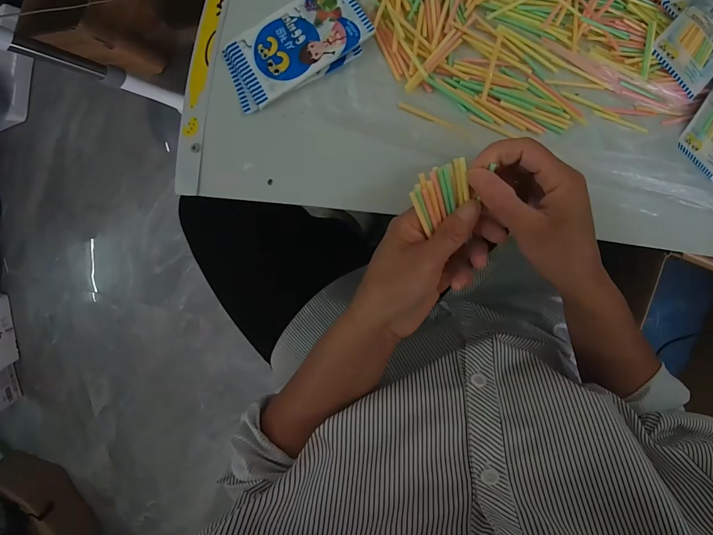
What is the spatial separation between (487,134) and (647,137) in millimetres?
158

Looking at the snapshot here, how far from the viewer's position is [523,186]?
0.795ft

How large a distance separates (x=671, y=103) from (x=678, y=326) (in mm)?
552

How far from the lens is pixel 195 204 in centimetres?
47.4

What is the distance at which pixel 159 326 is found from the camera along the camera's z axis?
1084 mm

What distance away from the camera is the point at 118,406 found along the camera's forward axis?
118.9 centimetres

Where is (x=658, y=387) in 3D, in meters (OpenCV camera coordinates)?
(0.247, 0.107, 0.237)

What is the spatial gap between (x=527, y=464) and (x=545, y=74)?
29.1 cm

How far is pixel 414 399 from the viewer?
26.6 centimetres

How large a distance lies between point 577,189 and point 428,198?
3.66 inches

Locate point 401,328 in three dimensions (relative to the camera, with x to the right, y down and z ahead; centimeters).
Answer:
(2.9, 4.0, 25.4)

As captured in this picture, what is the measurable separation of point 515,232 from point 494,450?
0.144m

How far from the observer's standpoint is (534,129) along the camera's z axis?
266 millimetres

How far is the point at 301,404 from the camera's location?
0.922 ft

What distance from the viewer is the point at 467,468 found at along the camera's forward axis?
21.8 cm

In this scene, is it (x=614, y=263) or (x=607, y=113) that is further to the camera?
(x=614, y=263)

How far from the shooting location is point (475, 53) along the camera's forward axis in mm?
257

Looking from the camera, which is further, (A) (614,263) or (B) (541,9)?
(A) (614,263)

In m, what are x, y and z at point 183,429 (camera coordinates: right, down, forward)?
(-0.627, 0.576, 1.191)

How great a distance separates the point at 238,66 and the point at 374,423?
292 mm
